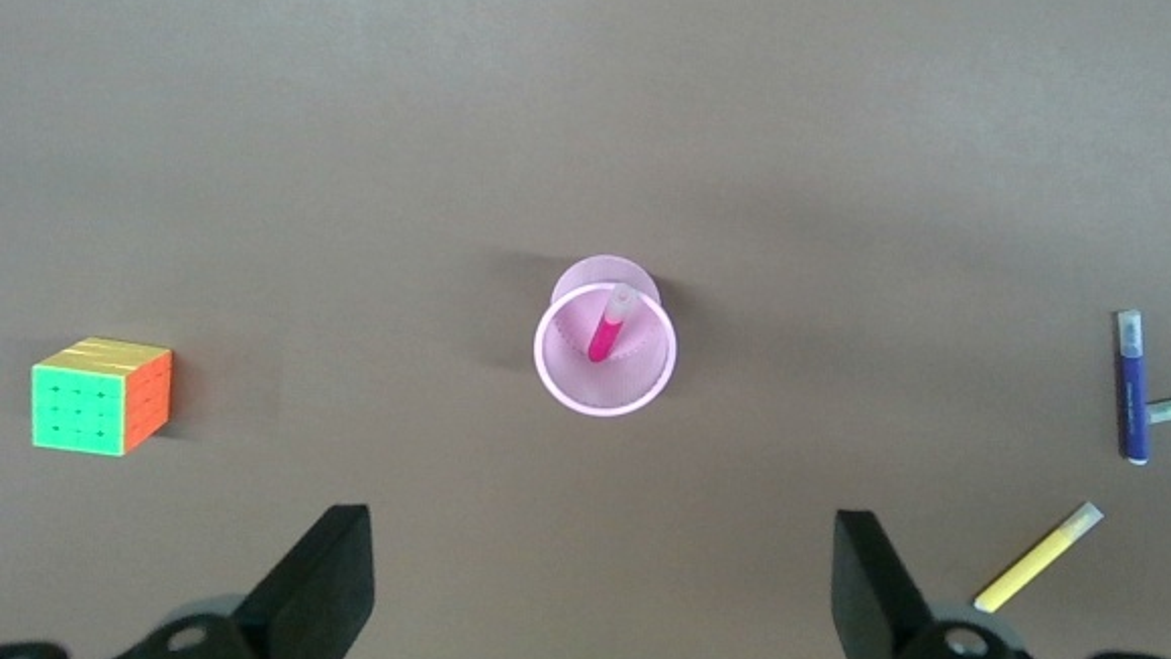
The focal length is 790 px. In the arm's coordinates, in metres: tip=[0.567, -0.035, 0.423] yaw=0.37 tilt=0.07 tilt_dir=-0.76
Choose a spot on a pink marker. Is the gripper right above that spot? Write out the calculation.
Pink marker: pixel (621, 298)
Spot straight below the gripper: (621, 265)
Gap right in the image ≈ 0.000 m
Gap up in the image ≈ -0.010 m
Image right, in the arm's axes = (cos(yaw), sin(yaw)) = (cos(0.37), sin(0.37)) = (0.932, 0.362)
Image up, in the arm's axes = (-sin(yaw), cos(yaw)) = (-0.362, 0.932)
Move = gap right × image right + gap up × image up = 0.000 × (0.932, 0.362) + (-0.010) × (-0.362, 0.932) = (0.004, -0.009) m
New position = tip + move = (0.567, -0.035) + (0.004, -0.009) = (0.571, -0.044) m
Distance to move = √(0.004² + (-0.009)²) = 0.010 m
Lined up (within 0.02 m)? 0.010 < 0.02, so yes
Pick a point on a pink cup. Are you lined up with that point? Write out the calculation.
Pink cup: pixel (609, 389)
Spot straight below the gripper: (621, 265)
Gap right in the image ≈ -0.009 m
Gap up in the image ≈ -0.082 m
Image right, in the arm's axes = (cos(yaw), sin(yaw)) = (cos(0.37), sin(0.37)) = (0.932, 0.362)
Image up, in the arm's axes = (-sin(yaw), cos(yaw)) = (-0.362, 0.932)
Move = gap right × image right + gap up × image up = -0.009 × (0.932, 0.362) + (-0.082) × (-0.362, 0.932) = (0.021, -0.080) m
New position = tip + move = (0.567, -0.035) + (0.021, -0.080) = (0.588, -0.115) m
Distance to move = √(0.021² + (-0.080)²) = 0.083 m
Lined up (within 0.02 m)? 0.083 ≥ 0.02, so no
